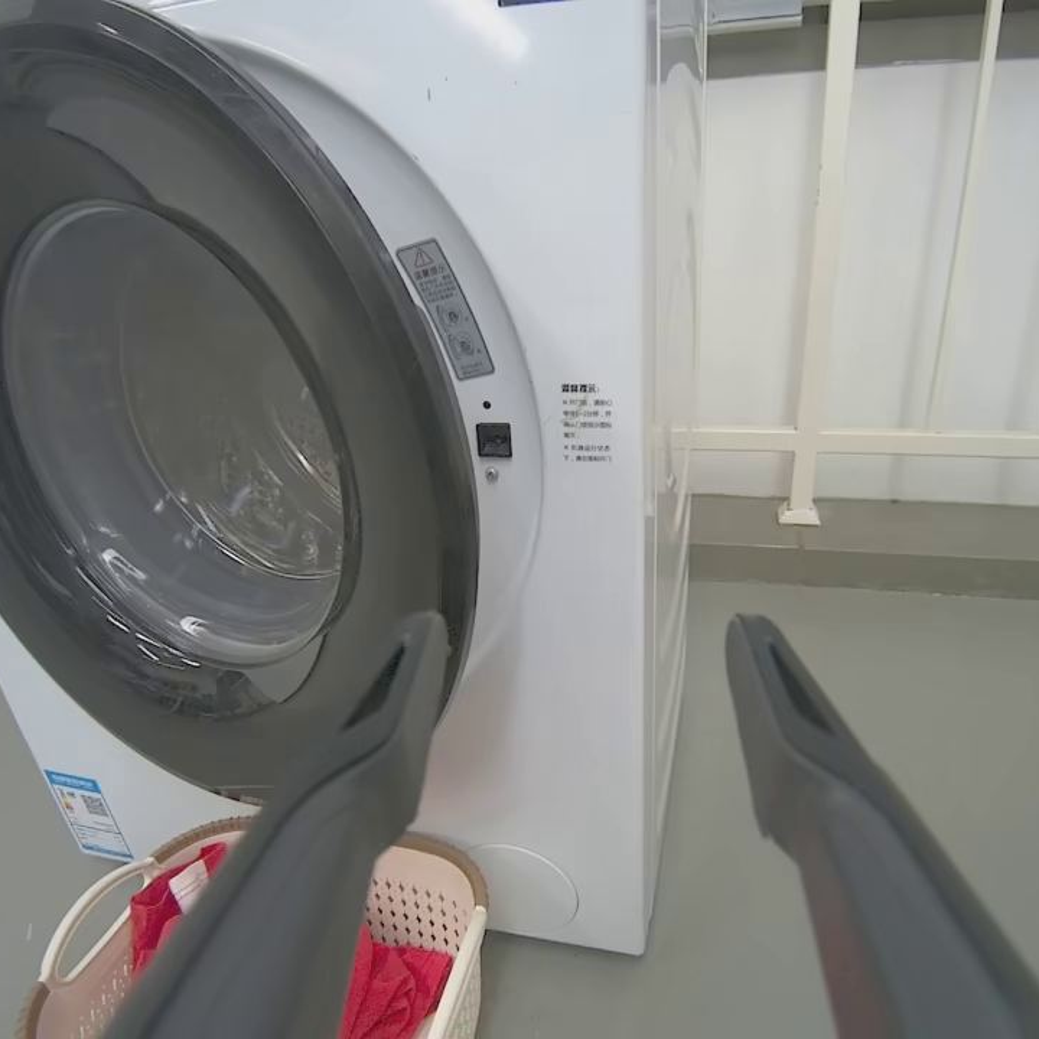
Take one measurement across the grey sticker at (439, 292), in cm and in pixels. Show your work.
Real span: about 8.2 cm
Endpoints: (416, 245), (480, 375)
Span in the image = sqrt((480 - 416)^2 + (375 - 245)^2) = 145 px
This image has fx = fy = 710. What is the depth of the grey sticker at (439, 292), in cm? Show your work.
Depth = focal length * real span / span in the image = 710 * 8.2 / 145 = 40.2 cm
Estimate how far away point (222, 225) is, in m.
0.346
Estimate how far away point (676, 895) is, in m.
0.693
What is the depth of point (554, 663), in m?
0.493
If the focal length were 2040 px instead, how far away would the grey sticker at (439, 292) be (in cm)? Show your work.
Depth = focal length * real span / span in the image = 2040 * 8.2 / 145 = 115.4 cm
